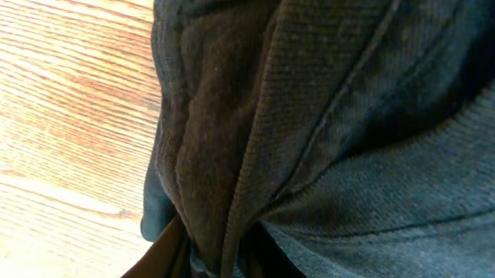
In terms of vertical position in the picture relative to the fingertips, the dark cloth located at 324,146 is further up.
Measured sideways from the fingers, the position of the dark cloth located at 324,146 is 4.4 centimetres right.
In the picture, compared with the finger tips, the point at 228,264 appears lower.
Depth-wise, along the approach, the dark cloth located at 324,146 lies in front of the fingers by 2.9 centimetres.
